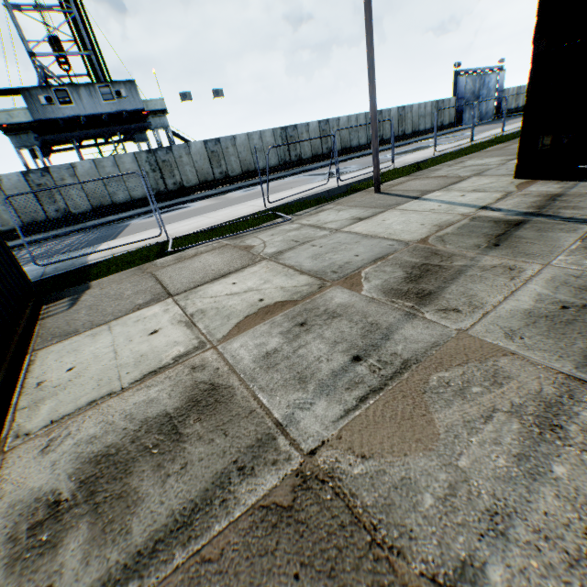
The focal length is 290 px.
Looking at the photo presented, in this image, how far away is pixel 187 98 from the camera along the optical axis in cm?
2308

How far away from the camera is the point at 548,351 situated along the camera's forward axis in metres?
2.56

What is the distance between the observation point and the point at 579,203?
5.63m

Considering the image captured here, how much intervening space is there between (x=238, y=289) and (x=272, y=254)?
1580 mm

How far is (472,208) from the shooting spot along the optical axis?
6.54 m

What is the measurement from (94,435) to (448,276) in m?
4.46

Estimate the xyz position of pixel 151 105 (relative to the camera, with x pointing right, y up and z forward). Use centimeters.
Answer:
(-1123, 1494, 2327)

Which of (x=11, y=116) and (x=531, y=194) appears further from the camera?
(x=11, y=116)

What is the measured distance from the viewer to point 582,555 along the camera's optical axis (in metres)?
1.42

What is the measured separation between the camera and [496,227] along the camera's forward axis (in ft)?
17.4

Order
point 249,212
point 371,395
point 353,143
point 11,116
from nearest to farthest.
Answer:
point 371,395 → point 249,212 → point 11,116 → point 353,143

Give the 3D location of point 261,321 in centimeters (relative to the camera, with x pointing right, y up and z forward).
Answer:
(-42, -37, 390)

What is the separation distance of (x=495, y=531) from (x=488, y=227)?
5.23m

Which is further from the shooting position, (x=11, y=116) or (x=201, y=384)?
(x=11, y=116)

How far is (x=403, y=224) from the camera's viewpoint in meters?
6.47

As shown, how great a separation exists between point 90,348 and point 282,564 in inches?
149

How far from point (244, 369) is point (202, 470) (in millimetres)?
1070

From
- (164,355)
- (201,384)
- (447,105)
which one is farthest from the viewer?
(447,105)

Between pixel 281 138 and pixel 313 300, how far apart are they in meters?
24.8

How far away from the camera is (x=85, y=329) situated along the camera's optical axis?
15.3 ft

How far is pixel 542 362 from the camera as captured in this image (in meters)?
2.47

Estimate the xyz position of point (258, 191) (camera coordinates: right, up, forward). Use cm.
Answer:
(-220, 636, 1825)

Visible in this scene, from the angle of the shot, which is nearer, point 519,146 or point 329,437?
point 329,437
